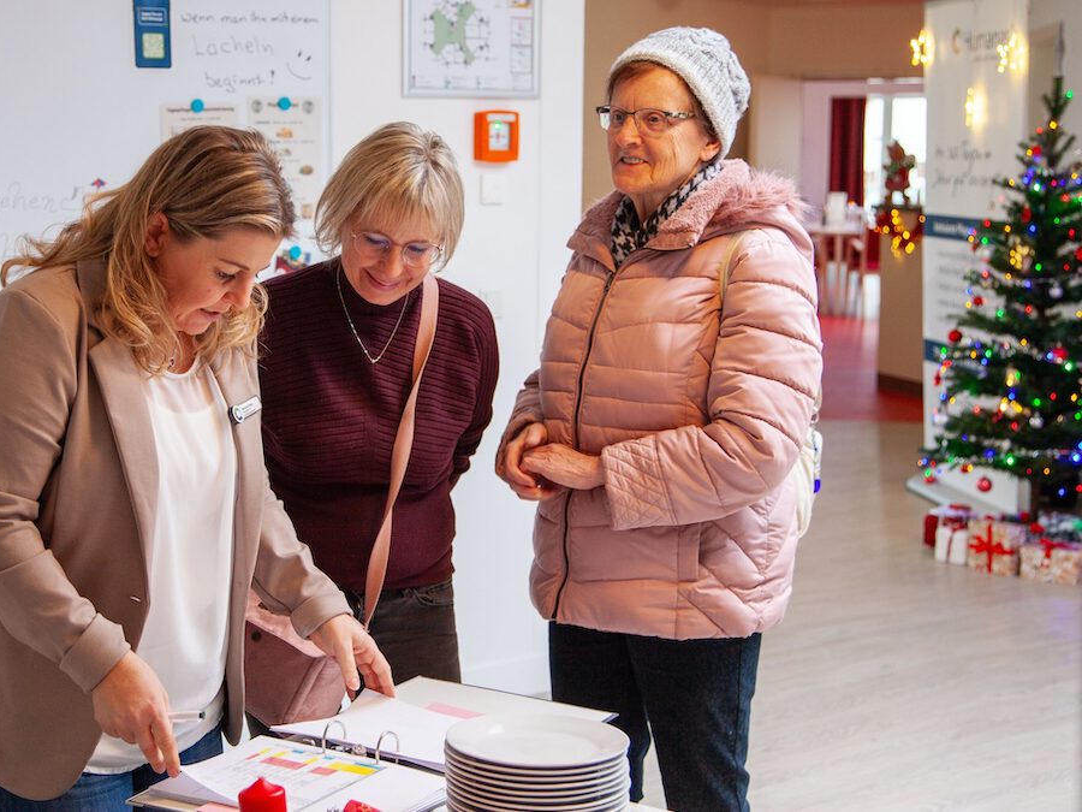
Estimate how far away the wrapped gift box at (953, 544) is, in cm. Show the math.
Edge pixels: (949, 525), (949, 563)
True size: about 16.9 cm
Size in pixels = 563 - 525 = 38 px
Focal length: about 1350 px
Depth = focal length * true size / size in pixels = 1350 * 16.9 / 38 = 600.4 cm
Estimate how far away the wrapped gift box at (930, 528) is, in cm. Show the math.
Edge pixels: (936, 507), (927, 547)
True size: about 18.8 cm
Size in pixels = sqrt((936 - 927)^2 + (547 - 507)^2) = 41 px
Depth = focal length * true size / size in pixels = 1350 * 18.8 / 41 = 619.0 cm
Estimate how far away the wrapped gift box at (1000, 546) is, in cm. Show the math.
Edge pixels: (967, 538), (1025, 538)
True size: about 25.2 cm
Size in pixels = 1025 - 967 = 58 px
Depth = focal length * true size / size in pixels = 1350 * 25.2 / 58 = 586.6 cm
